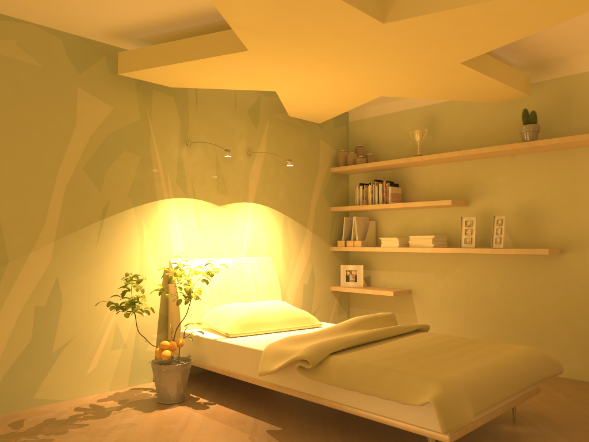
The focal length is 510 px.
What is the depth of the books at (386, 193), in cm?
487.1
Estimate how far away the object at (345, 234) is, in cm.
519.7
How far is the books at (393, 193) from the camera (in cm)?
482.5
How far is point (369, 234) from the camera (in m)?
4.997
